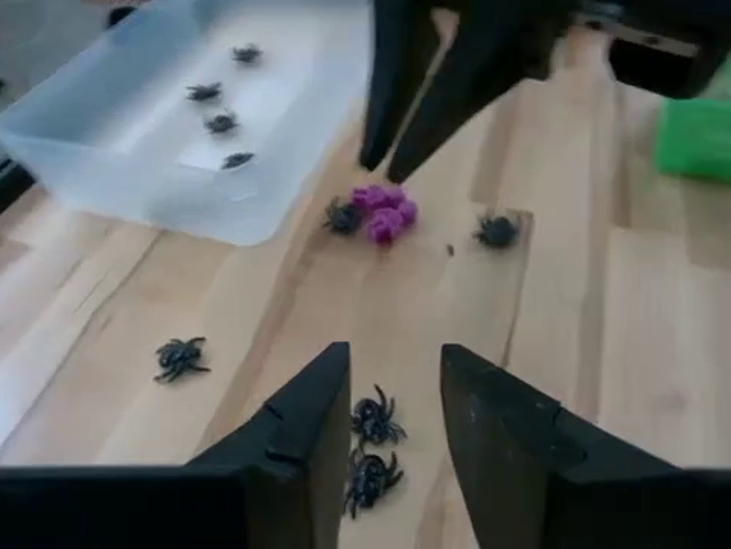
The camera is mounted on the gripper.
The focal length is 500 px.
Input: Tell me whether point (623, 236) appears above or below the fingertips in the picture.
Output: In the picture, point (623, 236) is above the fingertips.
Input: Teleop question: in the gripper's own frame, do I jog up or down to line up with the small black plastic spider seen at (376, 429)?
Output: Move down.
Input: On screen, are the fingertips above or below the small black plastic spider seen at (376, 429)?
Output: The fingertips appear above the small black plastic spider seen at (376, 429) in the picture.
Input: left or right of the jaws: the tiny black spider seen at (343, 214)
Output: I'm going with left.
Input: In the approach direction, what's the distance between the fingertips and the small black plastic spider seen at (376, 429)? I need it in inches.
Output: Around 3.7 in forward.
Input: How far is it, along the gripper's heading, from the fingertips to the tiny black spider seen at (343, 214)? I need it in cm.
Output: I'd say 21.6 cm.
